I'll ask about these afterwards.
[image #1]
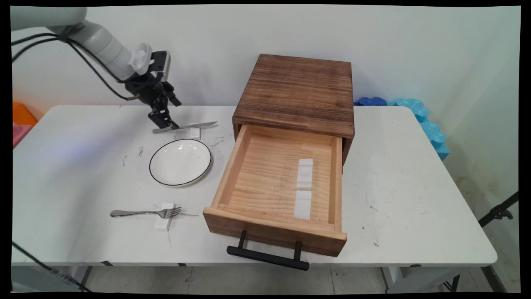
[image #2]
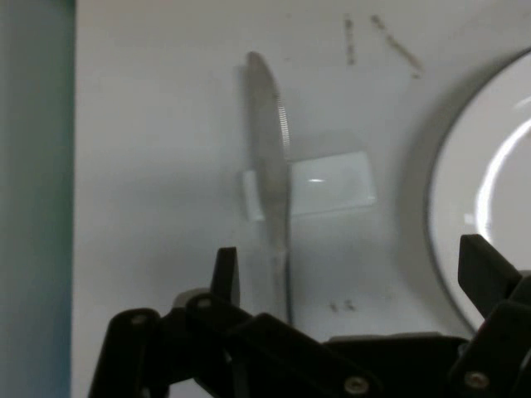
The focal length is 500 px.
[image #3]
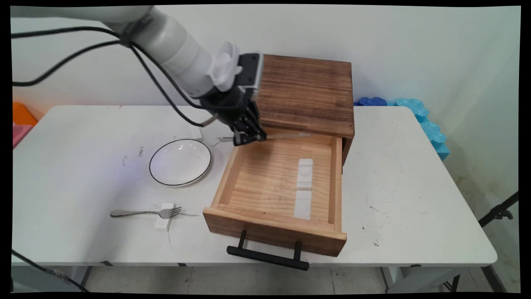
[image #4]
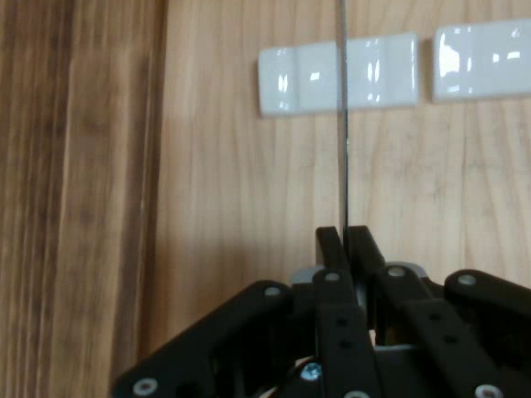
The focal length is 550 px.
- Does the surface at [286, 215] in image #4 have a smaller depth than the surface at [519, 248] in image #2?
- nope
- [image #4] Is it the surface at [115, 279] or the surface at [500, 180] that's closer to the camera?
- the surface at [115, 279]
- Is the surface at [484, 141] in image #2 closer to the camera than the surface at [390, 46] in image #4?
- yep
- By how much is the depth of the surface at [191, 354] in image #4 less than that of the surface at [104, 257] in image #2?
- 0.22 m
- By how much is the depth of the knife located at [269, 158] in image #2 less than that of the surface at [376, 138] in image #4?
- 0.06 m
